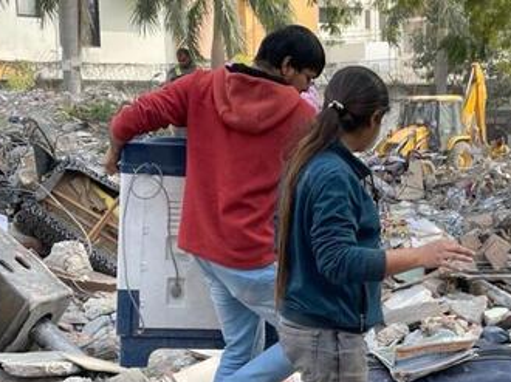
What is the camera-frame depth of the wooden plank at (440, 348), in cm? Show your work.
Edge pixels: (394, 352), (475, 342)
True size across the view ~ 29.2 cm
Size in the image = sqrt((475 - 394)**2 + (352 - 342)**2) = 82 px
Focal length ~ 1020 px
Distance from the camera = focal length * true size / size in the image = 1020 * 29.2 / 82 = 363.2 cm
